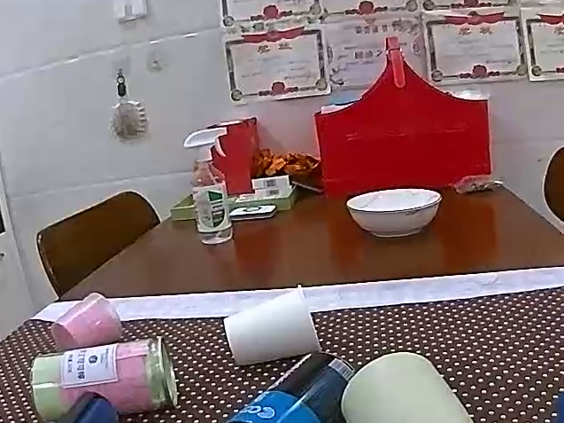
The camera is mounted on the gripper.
Drawing a vertical divider line midway between the white paper cup at (x=272, y=328) and the small pink cup at (x=87, y=320), which side of it is the white paper cup at (x=272, y=328) on, left or right?
Options: left | right
right
Numbering the items starting from the image's right edge, which gets number 1, the small pink cup at (x=87, y=320) or the white paper cup at (x=272, y=328)?
Options: the small pink cup | the white paper cup
the white paper cup
